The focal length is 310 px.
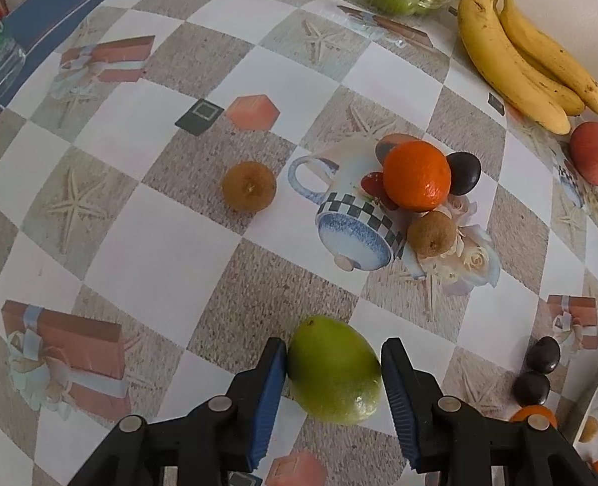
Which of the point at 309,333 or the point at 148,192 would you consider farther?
the point at 148,192

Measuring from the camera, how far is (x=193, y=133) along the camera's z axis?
16.3 cm

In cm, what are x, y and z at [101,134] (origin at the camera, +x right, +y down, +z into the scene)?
(-12.4, -6.9, 15.4)

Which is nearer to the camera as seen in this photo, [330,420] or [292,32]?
[330,420]

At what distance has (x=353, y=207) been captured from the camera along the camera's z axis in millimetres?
167

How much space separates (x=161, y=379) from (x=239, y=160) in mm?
120

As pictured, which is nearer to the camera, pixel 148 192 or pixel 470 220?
pixel 148 192

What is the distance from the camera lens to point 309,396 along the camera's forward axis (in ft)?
0.36

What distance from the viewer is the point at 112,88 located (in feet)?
0.53

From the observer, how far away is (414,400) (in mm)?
78

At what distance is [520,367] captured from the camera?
15.8 centimetres

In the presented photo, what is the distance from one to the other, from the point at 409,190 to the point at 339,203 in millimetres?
38

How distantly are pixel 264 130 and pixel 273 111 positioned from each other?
0.02 m

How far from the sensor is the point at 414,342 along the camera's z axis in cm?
15.2

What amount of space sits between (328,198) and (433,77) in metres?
0.15

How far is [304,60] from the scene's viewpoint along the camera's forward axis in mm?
188

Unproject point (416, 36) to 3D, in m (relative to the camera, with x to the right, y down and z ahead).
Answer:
(0.103, -0.198, 0.226)

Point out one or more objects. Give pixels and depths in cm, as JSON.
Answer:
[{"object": "printed cup", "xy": [356, 233], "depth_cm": 16.3}, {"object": "green mango", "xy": [334, 377], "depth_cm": 10.7}, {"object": "tablecloth", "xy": [76, 234], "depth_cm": 13.7}]
